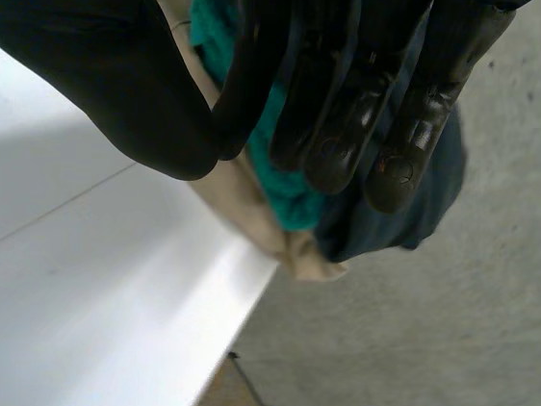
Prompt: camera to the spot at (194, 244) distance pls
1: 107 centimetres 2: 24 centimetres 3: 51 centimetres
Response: 2

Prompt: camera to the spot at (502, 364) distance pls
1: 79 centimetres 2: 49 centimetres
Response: 1

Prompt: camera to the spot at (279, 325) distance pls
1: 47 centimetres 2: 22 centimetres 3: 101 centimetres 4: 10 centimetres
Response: 3

